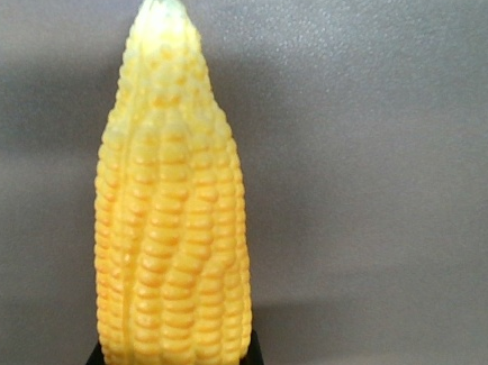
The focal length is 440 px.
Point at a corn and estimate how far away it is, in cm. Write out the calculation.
Pixel: (172, 253)
Edges: (95, 231), (245, 224)
Span in the image = √((245 − 95)² + (231 − 224)²) = 150 px
True span ≈ 4.2 cm
Distance = focal length × true span / span in the image = 440 × 4.2 / 150 = 12.3 cm
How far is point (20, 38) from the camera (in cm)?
13.0
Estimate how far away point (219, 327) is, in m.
0.123
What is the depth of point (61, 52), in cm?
13.1
